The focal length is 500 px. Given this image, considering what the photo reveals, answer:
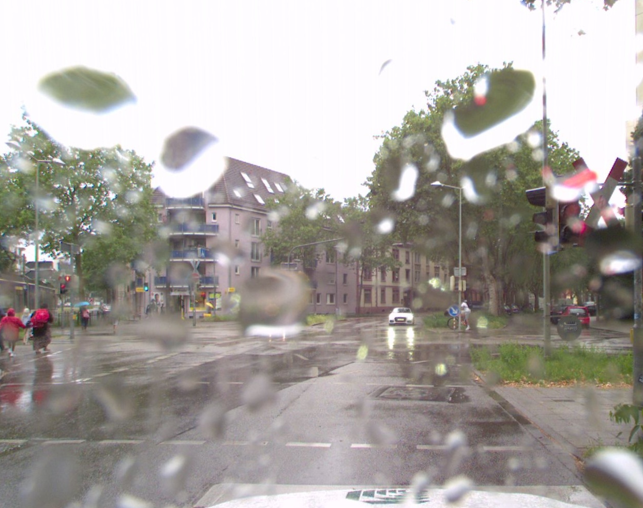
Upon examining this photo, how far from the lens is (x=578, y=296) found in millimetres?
6786

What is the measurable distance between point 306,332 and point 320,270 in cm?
3150

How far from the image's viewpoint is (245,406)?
7.24 m

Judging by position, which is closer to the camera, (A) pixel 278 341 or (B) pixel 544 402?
(B) pixel 544 402

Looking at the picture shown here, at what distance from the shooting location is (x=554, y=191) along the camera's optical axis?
22.6 feet

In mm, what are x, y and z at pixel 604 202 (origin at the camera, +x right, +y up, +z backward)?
(3993, 720, -6713)

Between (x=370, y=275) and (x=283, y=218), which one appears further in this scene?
(x=370, y=275)

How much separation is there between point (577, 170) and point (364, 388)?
15.4 ft

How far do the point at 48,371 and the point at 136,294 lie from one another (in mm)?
53253

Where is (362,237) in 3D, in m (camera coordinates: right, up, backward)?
(5.81, 2.00, -66.55)

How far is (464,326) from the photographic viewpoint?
26.2 metres

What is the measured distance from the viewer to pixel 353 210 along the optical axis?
217 feet

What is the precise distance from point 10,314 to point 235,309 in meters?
39.8

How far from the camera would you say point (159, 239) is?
4007cm

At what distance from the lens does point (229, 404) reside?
7386mm

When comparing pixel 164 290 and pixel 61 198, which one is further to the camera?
pixel 164 290

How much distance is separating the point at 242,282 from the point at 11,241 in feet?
81.4

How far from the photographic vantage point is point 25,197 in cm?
3660

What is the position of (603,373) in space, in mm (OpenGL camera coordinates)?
(5347, -2212, -8768)

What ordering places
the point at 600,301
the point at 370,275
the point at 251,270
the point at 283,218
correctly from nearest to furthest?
1. the point at 600,301
2. the point at 283,218
3. the point at 251,270
4. the point at 370,275

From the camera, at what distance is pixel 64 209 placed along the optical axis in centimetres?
3647

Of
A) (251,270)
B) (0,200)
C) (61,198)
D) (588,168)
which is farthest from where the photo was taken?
(251,270)

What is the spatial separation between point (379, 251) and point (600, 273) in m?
33.7
